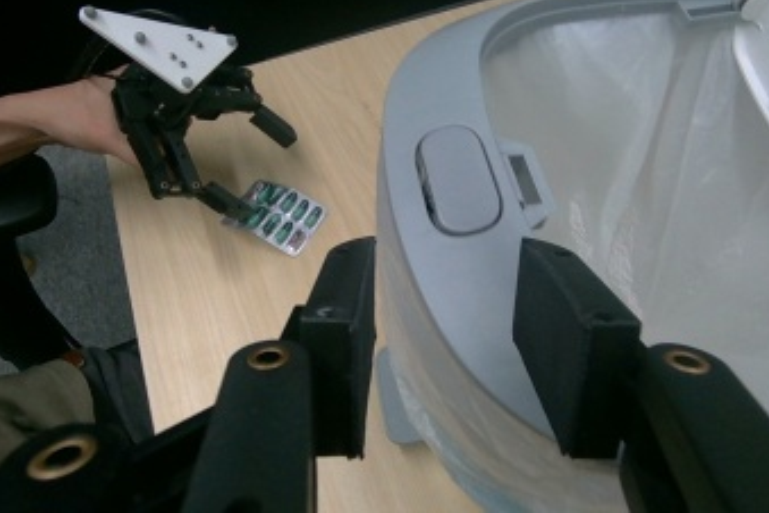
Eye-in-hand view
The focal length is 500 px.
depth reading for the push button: 147 mm
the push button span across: 21 mm
